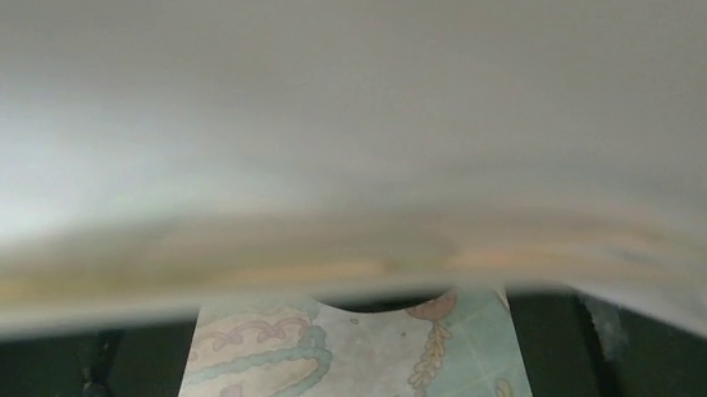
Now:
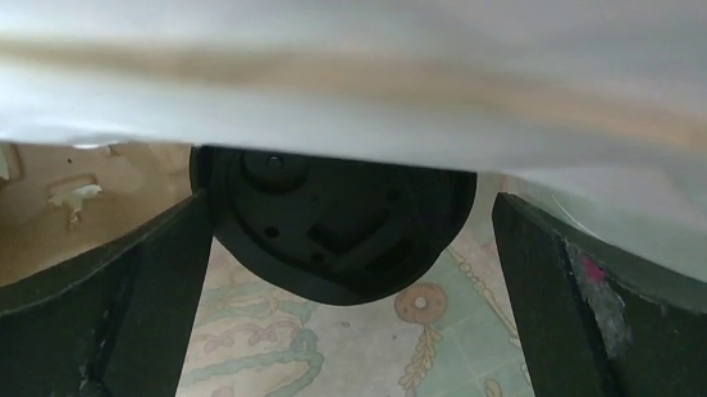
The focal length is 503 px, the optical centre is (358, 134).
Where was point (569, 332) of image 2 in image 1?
on the gripper
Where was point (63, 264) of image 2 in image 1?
on the gripper
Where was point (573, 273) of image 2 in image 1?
on the gripper
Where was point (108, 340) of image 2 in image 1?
on the gripper
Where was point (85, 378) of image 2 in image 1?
on the gripper
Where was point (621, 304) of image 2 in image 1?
on the gripper
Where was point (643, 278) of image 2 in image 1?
on the gripper
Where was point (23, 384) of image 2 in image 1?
on the gripper
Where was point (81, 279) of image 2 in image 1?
on the gripper
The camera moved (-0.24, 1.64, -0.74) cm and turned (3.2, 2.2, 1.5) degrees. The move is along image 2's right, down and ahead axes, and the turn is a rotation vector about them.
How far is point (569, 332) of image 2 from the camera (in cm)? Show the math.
Match in image 1: it moves with the camera, so can't triangulate
Depth by eye ≈ 9.8 cm
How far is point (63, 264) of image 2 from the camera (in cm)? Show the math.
Match in image 1: it moves with the camera, so can't triangulate
Depth by eye ≈ 9.1 cm
